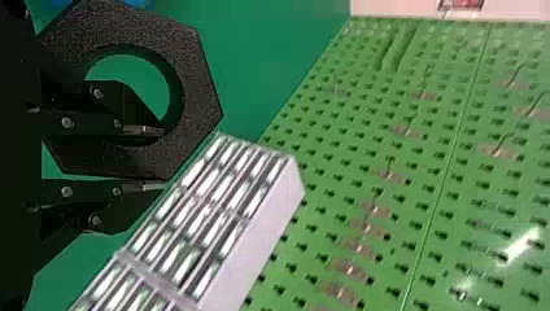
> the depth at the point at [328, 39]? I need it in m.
1.050 metres
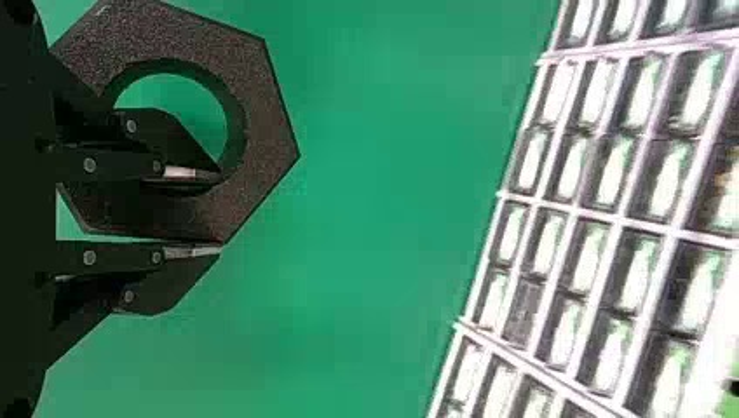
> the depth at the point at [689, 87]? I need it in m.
0.320 metres
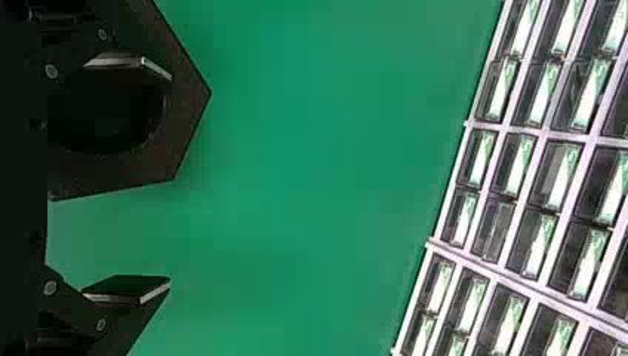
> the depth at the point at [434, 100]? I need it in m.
0.381 metres
